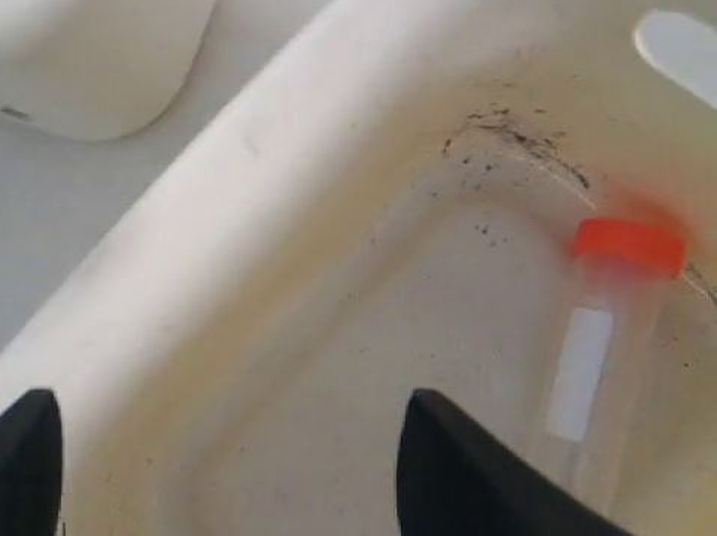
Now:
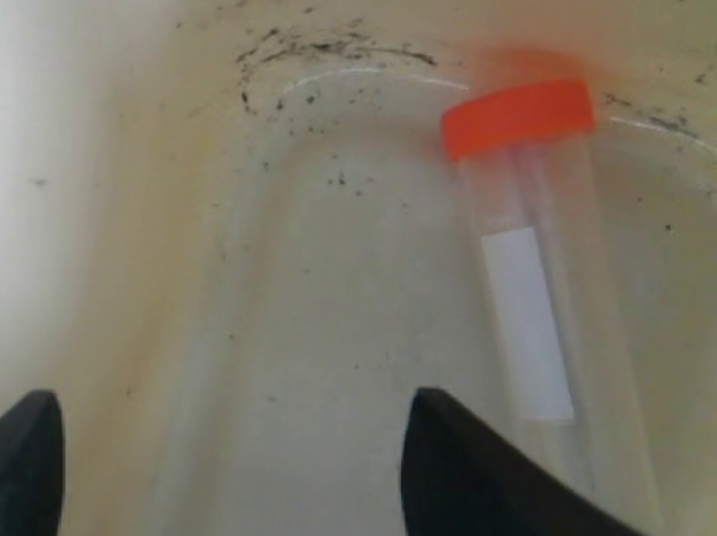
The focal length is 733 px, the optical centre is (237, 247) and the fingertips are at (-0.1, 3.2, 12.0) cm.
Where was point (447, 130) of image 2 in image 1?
[583, 230]
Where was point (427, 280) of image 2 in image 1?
[513, 320]
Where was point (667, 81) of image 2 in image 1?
out of view
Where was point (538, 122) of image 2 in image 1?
[648, 252]
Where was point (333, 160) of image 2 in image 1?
[484, 214]
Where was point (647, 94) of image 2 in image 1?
[714, 277]
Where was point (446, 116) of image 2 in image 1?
[587, 221]
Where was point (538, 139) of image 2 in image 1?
[639, 264]
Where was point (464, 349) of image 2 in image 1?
[517, 374]
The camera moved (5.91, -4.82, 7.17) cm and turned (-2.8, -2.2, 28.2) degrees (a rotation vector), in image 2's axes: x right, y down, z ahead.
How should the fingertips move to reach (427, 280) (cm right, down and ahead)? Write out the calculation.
Match in image 1: (513, 320)
Lens distortion: small
Corrected for the turn = (513, 320) rotated by (2.8, 2.2, -28.2) degrees = (538, 138)
Disparity in y = 138 - 280 = -142 px
Pixels from centre = 138 - 247 = -109 px
Depth = (focal length · move down - pixels from centre · move ahead) / disparity = (733 · (-4.82) - (-109) · 7.17) / (-142) = (-3533.06 - (-781.53)) / (-142) = -2751.53 / (-142) = 19.4 cm
Right of the camera = (x - centre x) · depth / focal length = (427 - 237) · 19.4 / 733 = 5.0 cm
Down from the camera = (y - centre y) · depth / focal length = (280 - 247) · 19.4 / 733 = 0.9 cm
From the fingertips = (right, down, depth) - fingertips = (5.0, 0.9, 19.4) - (-0.1, 3.2, 12.0) = (5.1, -2.3, 7.4) cm
Between the fingers? no
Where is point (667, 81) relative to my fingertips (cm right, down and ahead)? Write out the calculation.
Match in image 1: out of view, so can't triangulate
Estimated depth ≈ 17.4 cm
Right of the camera = (x - centre x) · depth / focal length = (667 - 237) · 17.4 / 733 = 10.2 cm
Down from the camera = (y - centre y) · depth / focal length = (81 - 247) · 17.4 / 733 = -3.9 cm
From the fingertips = (right, down, depth) - fingertips = (10.2, -3.9, 17.4) - (-0.1, 3.2, 12.0) = (10.3, -7.1, 5.4) cm
Between the fingers? no
